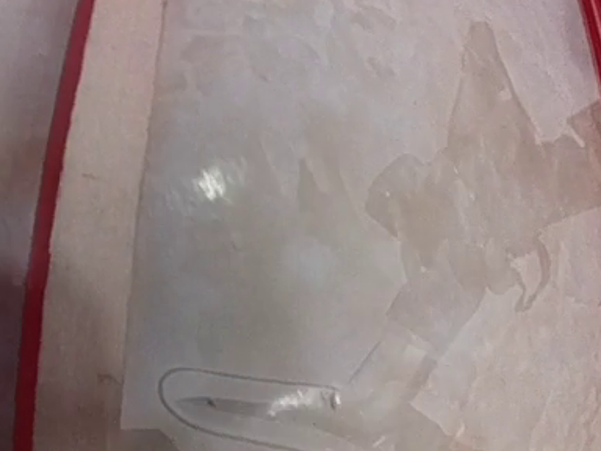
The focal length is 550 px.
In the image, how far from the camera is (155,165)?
12.2 centimetres

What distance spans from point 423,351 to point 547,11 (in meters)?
0.230

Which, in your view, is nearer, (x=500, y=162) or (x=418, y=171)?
(x=418, y=171)

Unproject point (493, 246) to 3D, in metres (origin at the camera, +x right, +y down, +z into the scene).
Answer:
(0.074, 0.007, 0.202)

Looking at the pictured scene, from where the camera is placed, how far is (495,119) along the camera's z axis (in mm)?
219

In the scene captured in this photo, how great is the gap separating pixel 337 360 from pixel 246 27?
0.094 meters

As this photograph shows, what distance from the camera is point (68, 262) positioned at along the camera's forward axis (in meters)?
0.101

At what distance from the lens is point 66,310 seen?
99 millimetres

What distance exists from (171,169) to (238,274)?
2.9 cm

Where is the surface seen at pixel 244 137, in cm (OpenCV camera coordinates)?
(-1.4, -2.2, 13.9)

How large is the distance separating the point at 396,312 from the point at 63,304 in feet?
0.325

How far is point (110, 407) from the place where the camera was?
102 millimetres

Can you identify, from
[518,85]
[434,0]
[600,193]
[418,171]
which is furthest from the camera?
[600,193]

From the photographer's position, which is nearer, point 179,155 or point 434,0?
point 179,155

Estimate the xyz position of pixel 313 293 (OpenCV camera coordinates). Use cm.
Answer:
(0.4, 1.8, 14.4)

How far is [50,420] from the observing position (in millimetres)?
92

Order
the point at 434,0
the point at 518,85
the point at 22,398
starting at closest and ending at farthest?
the point at 22,398 → the point at 434,0 → the point at 518,85

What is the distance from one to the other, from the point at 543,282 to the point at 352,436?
0.414ft

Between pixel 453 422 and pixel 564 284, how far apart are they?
105 millimetres

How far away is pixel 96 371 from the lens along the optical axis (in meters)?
0.101

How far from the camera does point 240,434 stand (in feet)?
0.406

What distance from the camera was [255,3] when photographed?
5.87 inches

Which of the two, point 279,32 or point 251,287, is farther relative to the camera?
point 279,32
